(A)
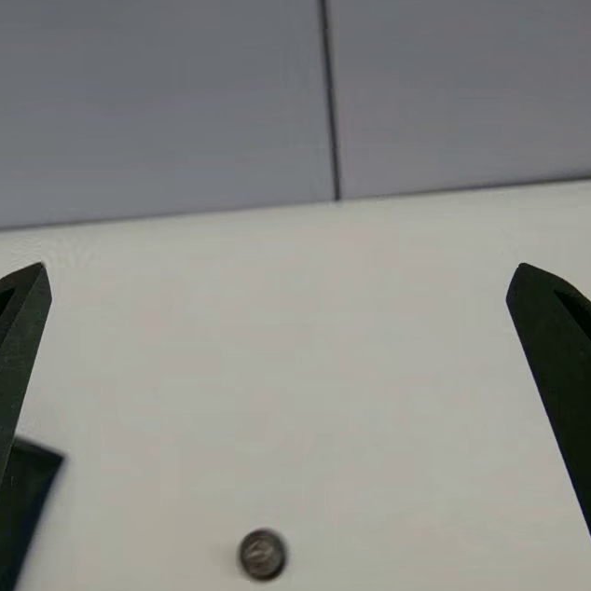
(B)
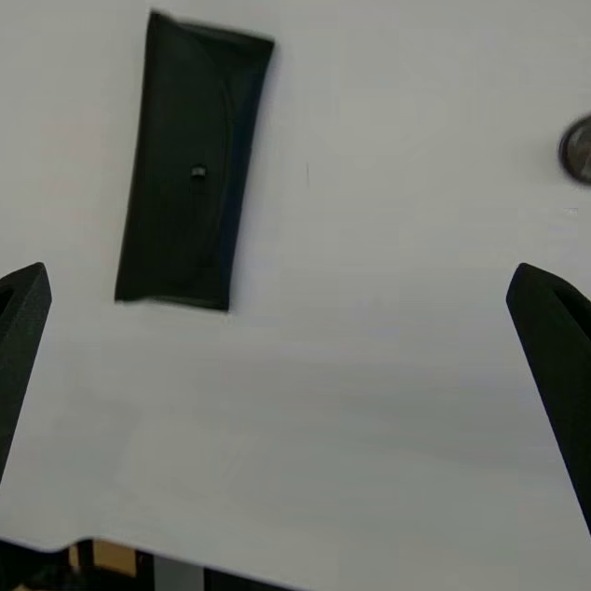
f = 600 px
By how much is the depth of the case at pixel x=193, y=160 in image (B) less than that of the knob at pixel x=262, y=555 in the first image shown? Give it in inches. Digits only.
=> 2.7
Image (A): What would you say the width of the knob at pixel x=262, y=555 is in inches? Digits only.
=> 1.3
